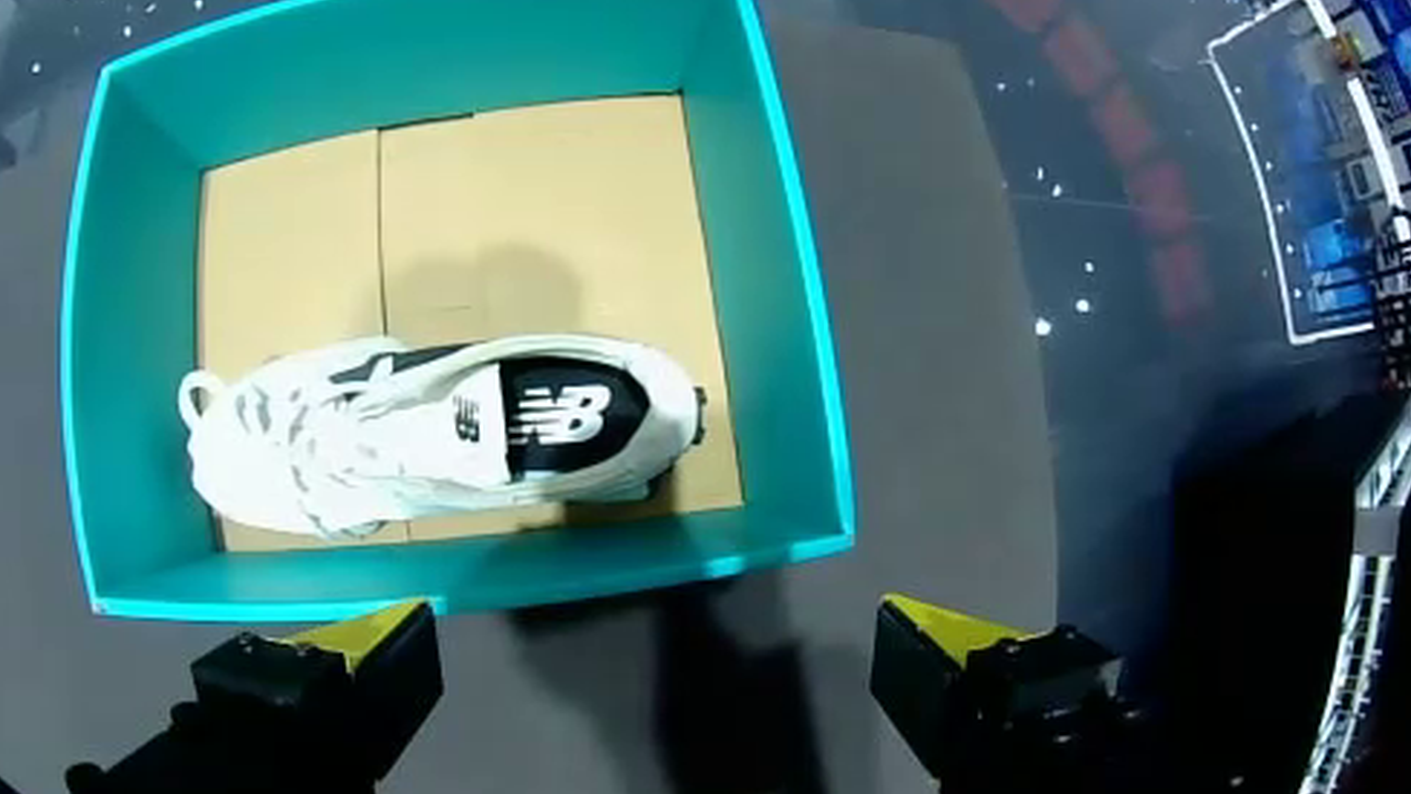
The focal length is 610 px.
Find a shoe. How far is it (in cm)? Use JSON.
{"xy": [359, 434], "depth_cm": 26.5}
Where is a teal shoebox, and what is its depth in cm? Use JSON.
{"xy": [460, 41], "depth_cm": 29.6}
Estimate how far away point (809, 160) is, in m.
0.420
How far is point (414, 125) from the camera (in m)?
0.364
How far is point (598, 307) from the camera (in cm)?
37.7
